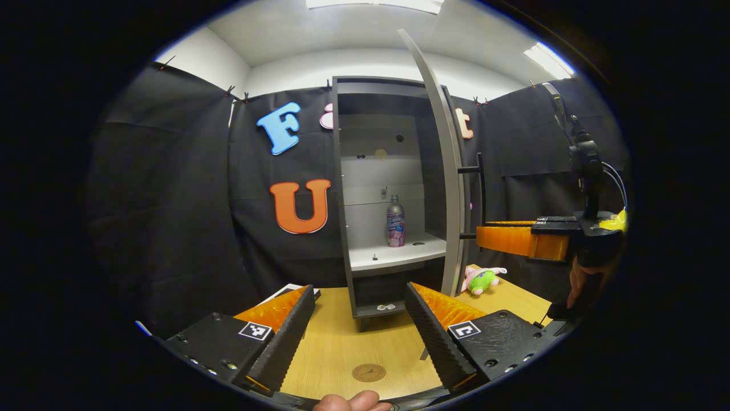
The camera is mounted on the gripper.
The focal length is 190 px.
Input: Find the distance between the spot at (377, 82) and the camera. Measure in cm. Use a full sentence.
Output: The spot at (377, 82) sits 43.1 centimeters from the camera.
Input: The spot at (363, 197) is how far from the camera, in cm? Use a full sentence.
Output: The camera sees the spot at (363, 197) at a depth of 71.7 centimeters.
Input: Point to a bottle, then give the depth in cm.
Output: (395, 221), 60.1 centimeters
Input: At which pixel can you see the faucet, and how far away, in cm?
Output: This image doesn't seem to have a faucet in it.
